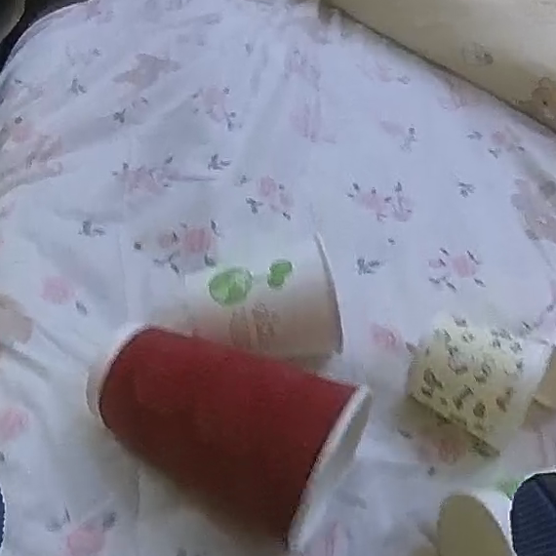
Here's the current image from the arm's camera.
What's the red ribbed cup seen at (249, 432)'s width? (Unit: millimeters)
Roughly 72 mm.
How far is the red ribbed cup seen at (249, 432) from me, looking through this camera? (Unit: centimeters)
Maybe 25.3 cm.
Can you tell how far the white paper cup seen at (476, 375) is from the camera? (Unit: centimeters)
Depth: 30.4 cm.
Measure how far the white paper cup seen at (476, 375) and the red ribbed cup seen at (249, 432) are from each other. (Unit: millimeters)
Estimated: 131 mm.
